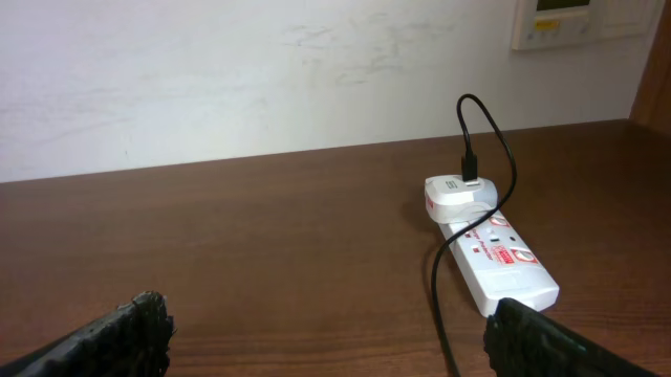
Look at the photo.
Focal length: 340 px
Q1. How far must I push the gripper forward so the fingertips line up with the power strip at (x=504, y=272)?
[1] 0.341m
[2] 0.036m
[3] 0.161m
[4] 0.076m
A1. [3] 0.161m

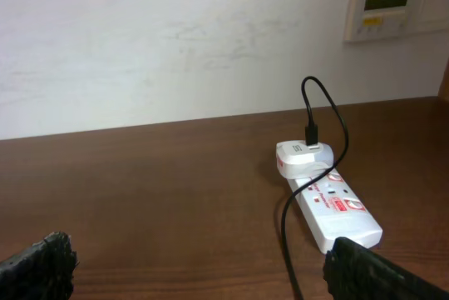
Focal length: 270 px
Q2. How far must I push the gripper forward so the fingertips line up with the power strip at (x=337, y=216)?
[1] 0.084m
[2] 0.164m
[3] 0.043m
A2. [2] 0.164m

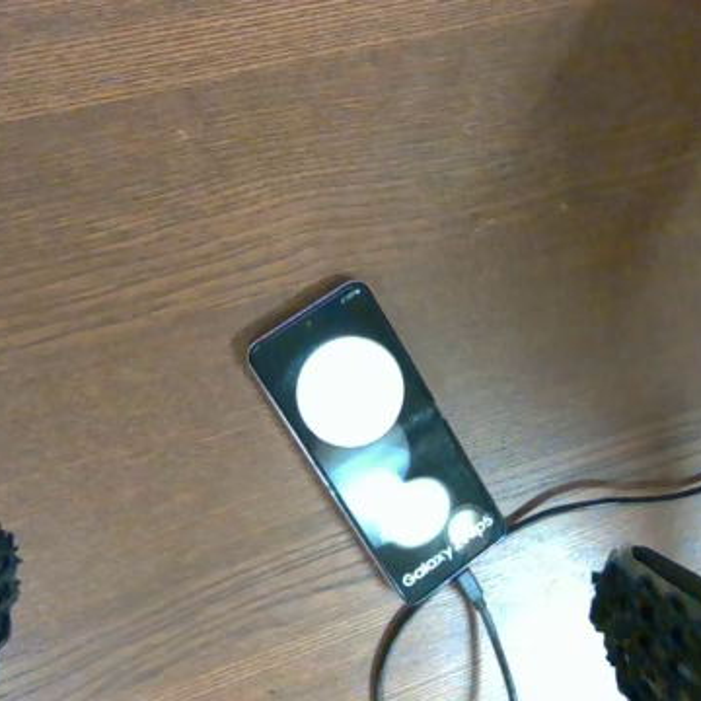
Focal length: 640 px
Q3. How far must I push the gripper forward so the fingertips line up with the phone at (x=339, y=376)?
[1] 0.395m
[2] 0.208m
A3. [2] 0.208m

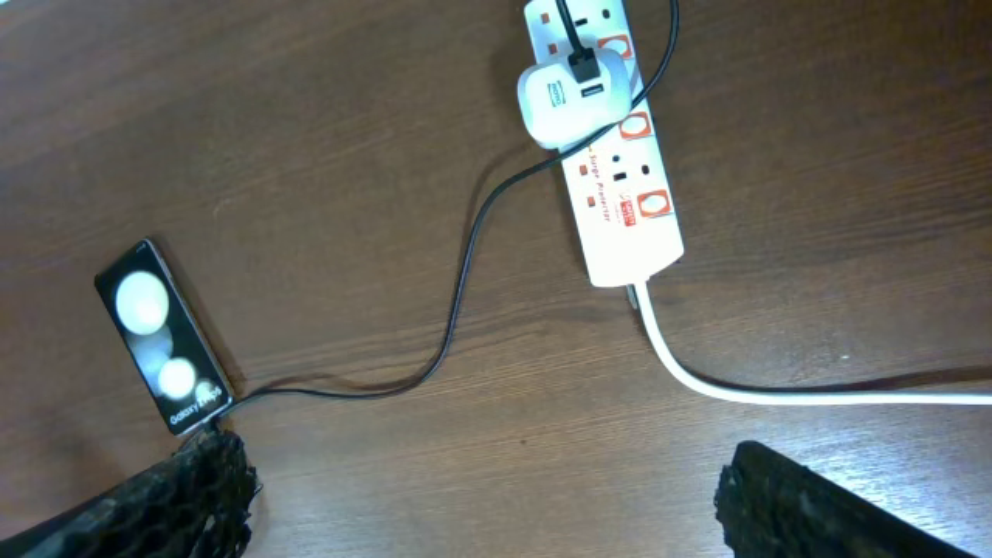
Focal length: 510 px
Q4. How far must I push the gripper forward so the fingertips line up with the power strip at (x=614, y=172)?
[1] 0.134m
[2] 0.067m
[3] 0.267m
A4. [3] 0.267m

